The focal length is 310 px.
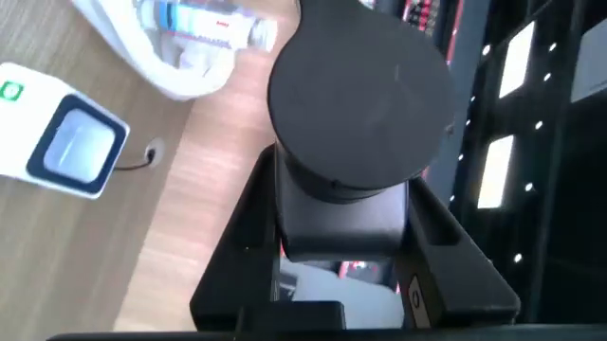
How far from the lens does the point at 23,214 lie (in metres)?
0.337

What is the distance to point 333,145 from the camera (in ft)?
0.200

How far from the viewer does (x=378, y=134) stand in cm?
6.2

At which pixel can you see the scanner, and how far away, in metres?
[65, 147], 0.299 metres

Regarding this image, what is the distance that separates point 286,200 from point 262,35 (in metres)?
0.364

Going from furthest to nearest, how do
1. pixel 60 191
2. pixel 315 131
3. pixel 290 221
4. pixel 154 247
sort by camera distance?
pixel 154 247
pixel 60 191
pixel 290 221
pixel 315 131

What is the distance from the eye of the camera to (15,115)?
0.852 ft

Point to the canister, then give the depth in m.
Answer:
(360,104), 0.062 m

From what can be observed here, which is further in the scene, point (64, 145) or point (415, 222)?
point (64, 145)

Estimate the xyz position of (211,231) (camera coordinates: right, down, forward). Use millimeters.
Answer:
(-174, 122, 589)

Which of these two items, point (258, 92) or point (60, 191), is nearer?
point (60, 191)

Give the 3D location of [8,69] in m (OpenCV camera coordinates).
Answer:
(-0.259, -0.086, 0.268)

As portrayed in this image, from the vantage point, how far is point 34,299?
38.5 centimetres

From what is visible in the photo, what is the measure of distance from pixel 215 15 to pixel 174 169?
1.102ft

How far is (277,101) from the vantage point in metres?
0.063

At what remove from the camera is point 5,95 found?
0.858ft

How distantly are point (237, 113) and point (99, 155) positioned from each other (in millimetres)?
334

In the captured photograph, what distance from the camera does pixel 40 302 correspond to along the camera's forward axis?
39.5cm

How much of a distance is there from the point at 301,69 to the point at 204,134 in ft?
1.987
